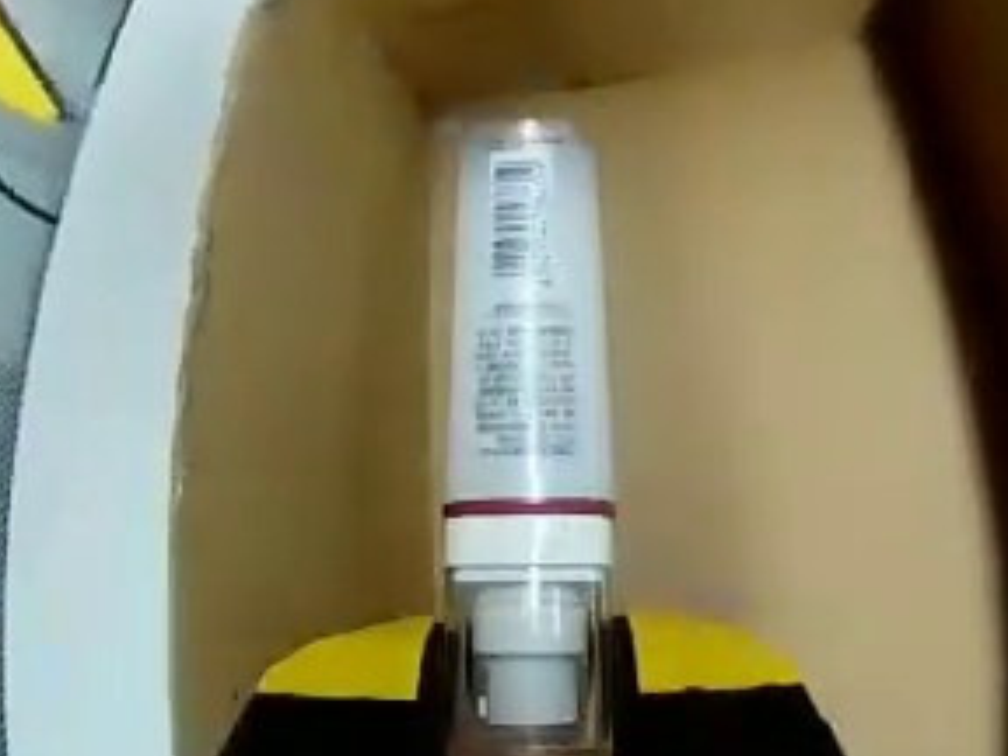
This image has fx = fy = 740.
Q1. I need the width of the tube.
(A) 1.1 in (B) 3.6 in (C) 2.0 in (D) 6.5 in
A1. (A)

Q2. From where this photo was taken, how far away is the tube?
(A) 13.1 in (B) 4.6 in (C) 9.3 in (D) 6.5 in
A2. (B)

